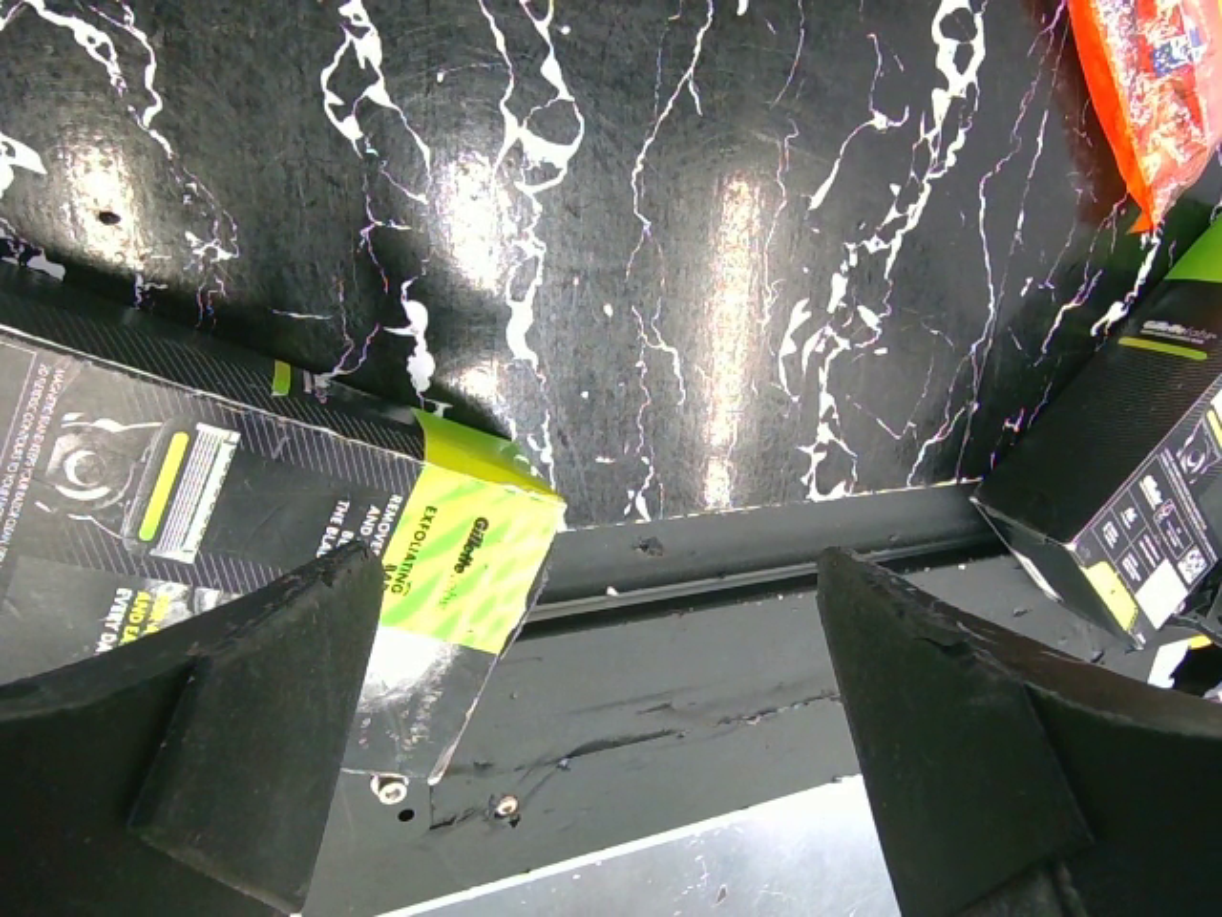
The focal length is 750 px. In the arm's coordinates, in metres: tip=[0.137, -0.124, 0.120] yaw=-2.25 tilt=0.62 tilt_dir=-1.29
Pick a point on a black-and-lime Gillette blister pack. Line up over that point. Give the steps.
Black-and-lime Gillette blister pack: pixel (176, 472)
Going straight down, the gripper lands at: (478, 407)
Offset right in the image: about -0.081 m
Offset up in the image: about 0.008 m, after correcting for the viewing angle (in raw pixels, the point is below the landing spot)
Image right, in the arm's axes = (cos(yaw), sin(yaw)) = (cos(-2.25), sin(-2.25)) = (-0.628, -0.778)
Image up, in the arm's axes = (-sin(yaw), cos(yaw)) = (0.778, -0.628)
Move = offset right * image right + offset up * image up = -0.081 * (-0.628, -0.778) + 0.008 * (0.778, -0.628) = (0.057, 0.058) m
New position = tip + move = (0.137, -0.124) + (0.057, 0.058) = (0.194, -0.066) m
Length of the move = sqrt(0.057^2 + 0.058^2) = 0.081 m
Lined up before the move (within 0.02 m)? 0.081 >= 0.02, so no
